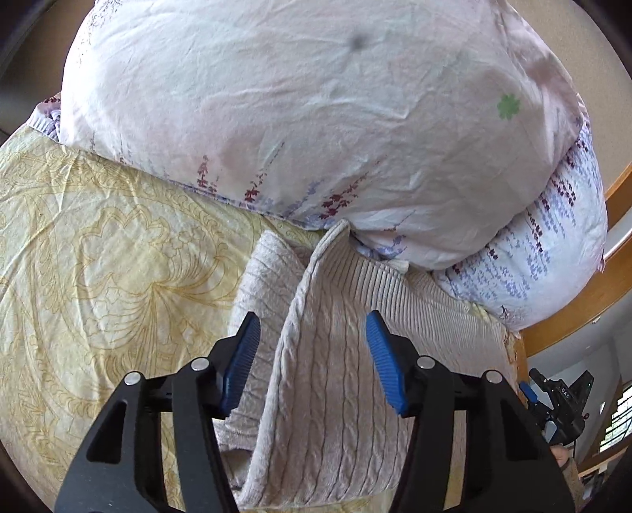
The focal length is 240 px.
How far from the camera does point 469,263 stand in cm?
31.9

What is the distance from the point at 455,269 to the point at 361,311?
22.7 centimetres

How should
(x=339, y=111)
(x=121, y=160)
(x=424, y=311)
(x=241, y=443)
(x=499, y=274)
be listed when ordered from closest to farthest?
(x=241, y=443), (x=339, y=111), (x=121, y=160), (x=424, y=311), (x=499, y=274)

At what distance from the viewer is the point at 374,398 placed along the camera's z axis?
153mm

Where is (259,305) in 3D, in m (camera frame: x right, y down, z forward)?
(-0.035, 0.030, 0.148)

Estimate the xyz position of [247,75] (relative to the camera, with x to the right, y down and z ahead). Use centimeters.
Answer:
(-3.5, -9.6, 9.8)

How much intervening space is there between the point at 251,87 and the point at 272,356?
0.156 metres

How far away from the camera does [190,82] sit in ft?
0.315

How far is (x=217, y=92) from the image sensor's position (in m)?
0.103

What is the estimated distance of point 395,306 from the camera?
242mm

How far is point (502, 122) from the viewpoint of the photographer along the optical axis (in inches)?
4.43

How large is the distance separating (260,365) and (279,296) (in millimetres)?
48

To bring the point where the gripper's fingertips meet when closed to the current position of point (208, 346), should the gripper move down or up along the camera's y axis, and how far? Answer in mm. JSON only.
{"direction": "down", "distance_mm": 21}

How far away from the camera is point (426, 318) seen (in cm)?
26.7

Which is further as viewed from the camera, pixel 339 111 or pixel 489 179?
pixel 489 179

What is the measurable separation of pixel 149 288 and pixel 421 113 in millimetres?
197

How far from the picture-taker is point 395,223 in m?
0.195

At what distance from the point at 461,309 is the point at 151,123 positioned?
1.433 ft

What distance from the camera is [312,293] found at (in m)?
0.171

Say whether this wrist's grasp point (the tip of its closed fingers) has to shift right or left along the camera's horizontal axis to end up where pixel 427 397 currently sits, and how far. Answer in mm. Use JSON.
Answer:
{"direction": "right", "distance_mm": 34}

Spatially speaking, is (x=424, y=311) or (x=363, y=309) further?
(x=424, y=311)

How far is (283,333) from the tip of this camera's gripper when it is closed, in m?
0.027

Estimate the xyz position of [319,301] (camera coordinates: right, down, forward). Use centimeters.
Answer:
(0.4, 3.2, 17.4)

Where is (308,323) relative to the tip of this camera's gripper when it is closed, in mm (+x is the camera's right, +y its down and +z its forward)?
(-4, 9, 28)

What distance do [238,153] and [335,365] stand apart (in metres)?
0.152

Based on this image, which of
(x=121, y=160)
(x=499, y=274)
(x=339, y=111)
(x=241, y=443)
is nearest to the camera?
(x=241, y=443)
